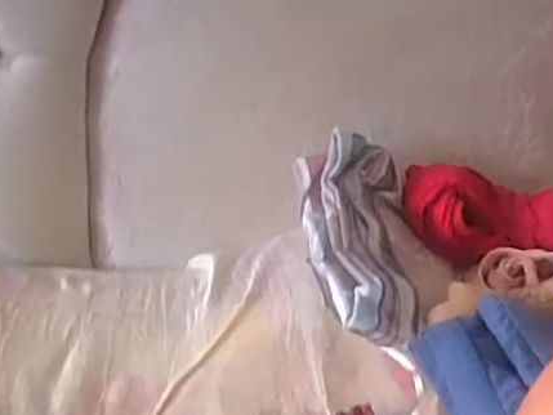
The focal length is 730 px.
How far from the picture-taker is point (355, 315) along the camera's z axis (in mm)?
624

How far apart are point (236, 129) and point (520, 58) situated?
31.9 centimetres

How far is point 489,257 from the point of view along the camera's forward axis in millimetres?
745

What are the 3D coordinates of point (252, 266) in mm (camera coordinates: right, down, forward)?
(-27, 64, 789)

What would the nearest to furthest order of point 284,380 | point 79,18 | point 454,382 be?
point 454,382 → point 284,380 → point 79,18

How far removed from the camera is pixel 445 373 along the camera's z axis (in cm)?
54.6

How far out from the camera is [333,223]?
2.252ft

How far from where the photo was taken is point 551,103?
34.78 inches

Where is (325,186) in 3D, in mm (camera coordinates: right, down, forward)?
(49, -21, 727)

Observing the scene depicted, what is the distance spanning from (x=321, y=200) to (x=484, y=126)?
0.804 ft

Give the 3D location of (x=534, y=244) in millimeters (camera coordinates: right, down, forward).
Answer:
(271, 39, 764)

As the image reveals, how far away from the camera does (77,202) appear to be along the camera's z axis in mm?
814

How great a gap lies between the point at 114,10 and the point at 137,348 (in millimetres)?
336

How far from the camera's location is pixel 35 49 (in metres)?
0.729

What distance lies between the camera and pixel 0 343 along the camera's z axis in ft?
2.217

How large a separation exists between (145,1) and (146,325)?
32.2 cm

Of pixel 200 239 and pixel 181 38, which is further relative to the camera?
pixel 200 239

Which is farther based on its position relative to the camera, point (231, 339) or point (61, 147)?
point (61, 147)

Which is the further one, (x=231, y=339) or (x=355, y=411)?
(x=231, y=339)

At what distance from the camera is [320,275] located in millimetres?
681

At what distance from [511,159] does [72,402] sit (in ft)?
1.909

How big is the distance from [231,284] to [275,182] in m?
0.141

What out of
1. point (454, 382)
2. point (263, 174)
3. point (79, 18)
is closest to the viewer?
point (454, 382)
